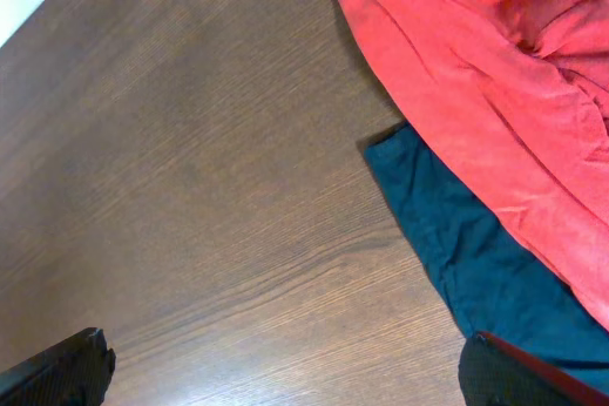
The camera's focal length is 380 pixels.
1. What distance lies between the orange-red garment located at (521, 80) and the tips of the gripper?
About 268 mm.
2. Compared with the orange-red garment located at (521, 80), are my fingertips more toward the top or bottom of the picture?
Bottom.
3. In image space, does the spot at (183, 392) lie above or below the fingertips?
Below.
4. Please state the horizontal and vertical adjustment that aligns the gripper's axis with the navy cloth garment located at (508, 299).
180 mm to the right; 122 mm down.
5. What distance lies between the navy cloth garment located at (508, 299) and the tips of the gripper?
About 281 mm.
